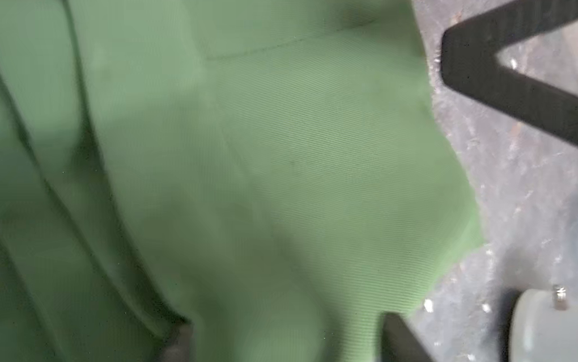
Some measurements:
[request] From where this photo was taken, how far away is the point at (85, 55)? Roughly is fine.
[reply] Close to 10 cm.
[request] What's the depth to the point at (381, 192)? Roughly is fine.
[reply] The depth is 15 cm.
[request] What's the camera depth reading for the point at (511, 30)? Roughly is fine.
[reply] Its depth is about 9 cm.
